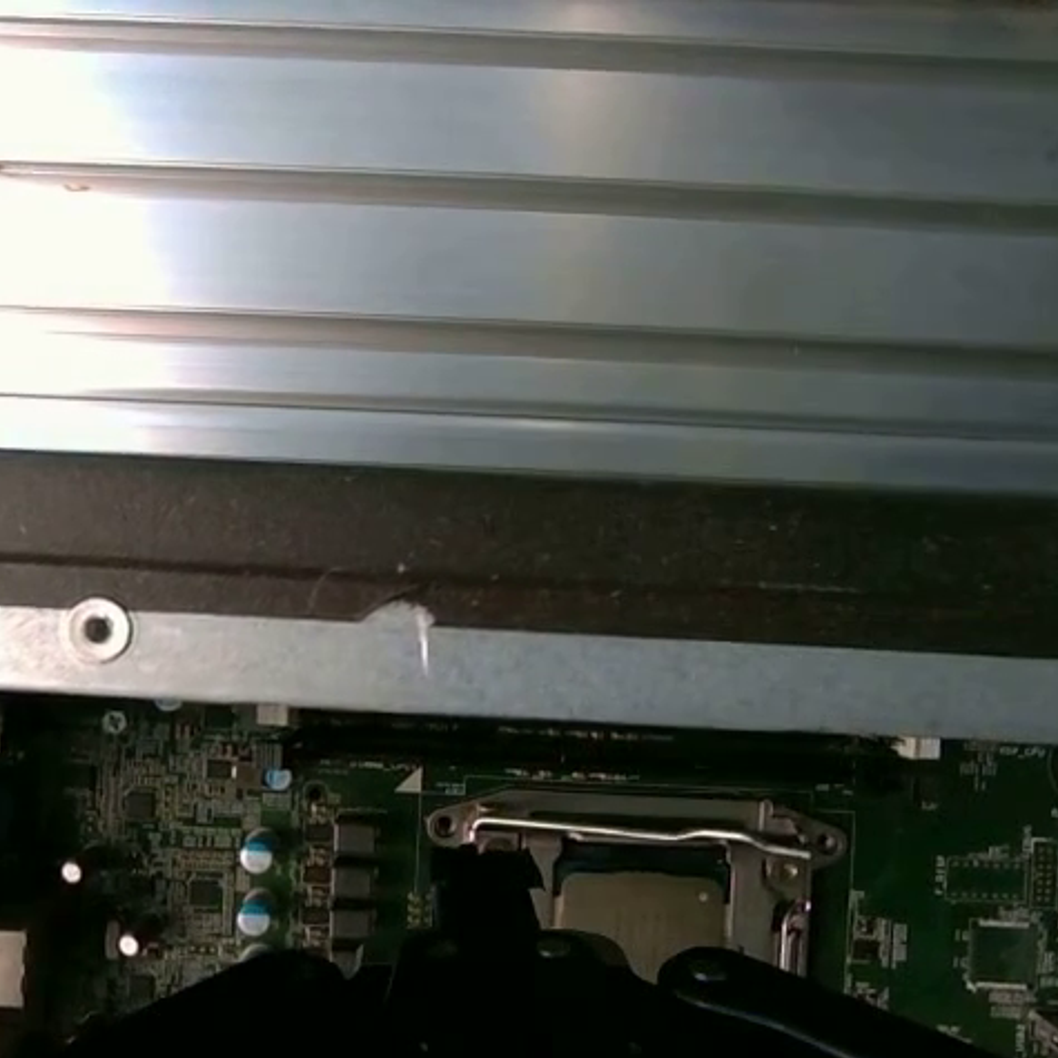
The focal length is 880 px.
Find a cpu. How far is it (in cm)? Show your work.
Position in the image: (629, 914)
Endpoints: (553, 925), (727, 925)
Span in pixels = 727 - 553 = 174 px
Physical span ≈ 4.2 cm
Depth = focal length × physical span / span in pixels = 880 × 4.2 / 174 = 21.2 cm
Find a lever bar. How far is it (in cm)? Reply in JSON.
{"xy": [629, 836], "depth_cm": 21.2}
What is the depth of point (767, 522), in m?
0.07
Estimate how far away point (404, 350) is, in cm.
24.1
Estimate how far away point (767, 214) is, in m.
0.24
